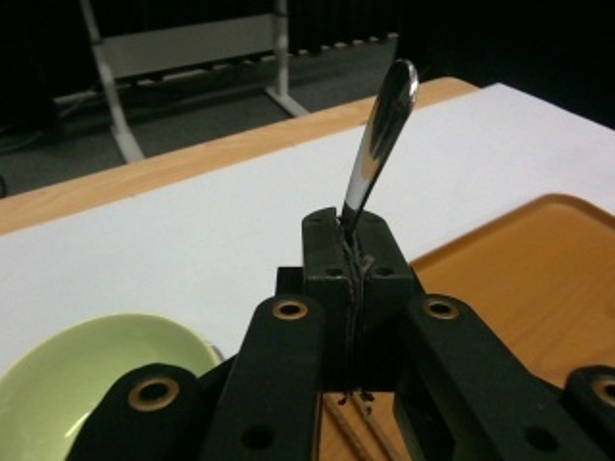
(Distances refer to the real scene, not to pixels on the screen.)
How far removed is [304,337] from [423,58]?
5.244ft

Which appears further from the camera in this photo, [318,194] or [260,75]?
[260,75]

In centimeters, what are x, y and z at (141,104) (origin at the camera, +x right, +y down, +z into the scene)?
(-72.6, -54.9, 180.6)

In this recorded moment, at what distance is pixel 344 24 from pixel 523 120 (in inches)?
79.28

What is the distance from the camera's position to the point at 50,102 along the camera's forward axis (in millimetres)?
1373

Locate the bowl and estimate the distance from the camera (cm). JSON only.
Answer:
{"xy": [75, 383], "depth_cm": 24.5}

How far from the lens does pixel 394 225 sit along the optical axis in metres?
0.414

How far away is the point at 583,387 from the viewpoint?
0.187 ft

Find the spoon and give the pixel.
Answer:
(381, 135)

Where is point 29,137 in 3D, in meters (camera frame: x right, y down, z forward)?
(-1.095, -0.367, 1.619)

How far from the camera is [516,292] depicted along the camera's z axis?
0.350 m

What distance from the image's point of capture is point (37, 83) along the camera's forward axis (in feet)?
4.315

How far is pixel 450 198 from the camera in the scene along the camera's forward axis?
17.73 inches

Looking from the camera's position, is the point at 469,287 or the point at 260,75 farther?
the point at 260,75

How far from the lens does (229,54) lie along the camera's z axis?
67.46 inches

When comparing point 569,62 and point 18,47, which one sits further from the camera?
point 18,47

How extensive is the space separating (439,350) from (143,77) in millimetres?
2129

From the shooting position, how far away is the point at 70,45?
5.414ft

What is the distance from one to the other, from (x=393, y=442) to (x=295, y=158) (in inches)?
13.10
